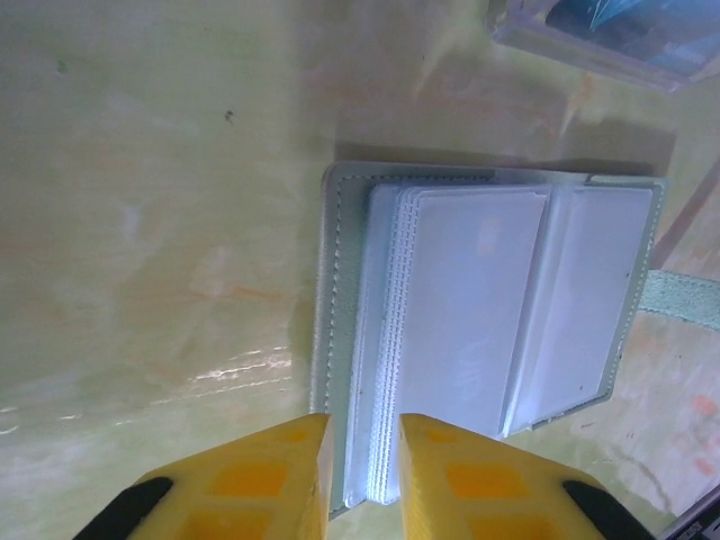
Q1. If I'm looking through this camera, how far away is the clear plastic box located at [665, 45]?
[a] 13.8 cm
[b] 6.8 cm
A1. [a] 13.8 cm

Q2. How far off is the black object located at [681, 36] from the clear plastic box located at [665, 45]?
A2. 0.4 cm

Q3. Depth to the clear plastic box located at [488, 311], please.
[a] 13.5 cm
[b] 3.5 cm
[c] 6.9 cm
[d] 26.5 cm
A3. [a] 13.5 cm

